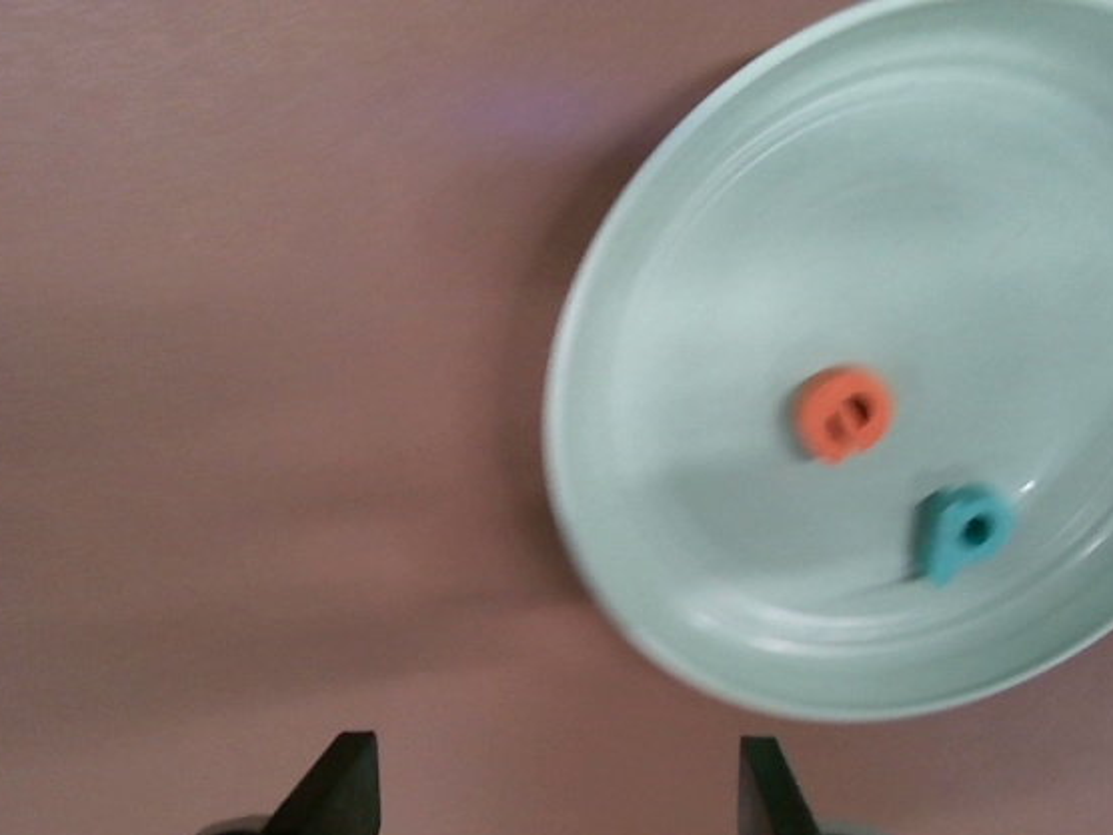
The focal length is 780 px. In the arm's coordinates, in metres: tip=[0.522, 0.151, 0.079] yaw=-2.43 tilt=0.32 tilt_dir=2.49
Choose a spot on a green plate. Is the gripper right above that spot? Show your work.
Green plate: at (653, 341)
Spot straight below the gripper: (558, 562)
Error right in the image ~ 0.027 m
Error up in the image ~ 0.073 m
Image right, in the arm's axes = (cos(yaw), sin(yaw)) = (cos(-2.43), sin(-2.43)) = (-0.757, -0.653)
Image up, in the arm's axes = (-sin(yaw), cos(yaw)) = (0.653, -0.757)
Move = error right * image right + error up * image up = 0.027 * (-0.757, -0.653) + 0.073 * (0.653, -0.757) = (0.027, -0.073) m
New position = tip + move = (0.522, 0.151) + (0.027, -0.073) = (0.549, 0.078) m
Distance to move = sqrt(0.027**2 + (-0.073)**2) = 0.078 m
Lined up (within 0.02 m)? 0.078 >= 0.02, so no
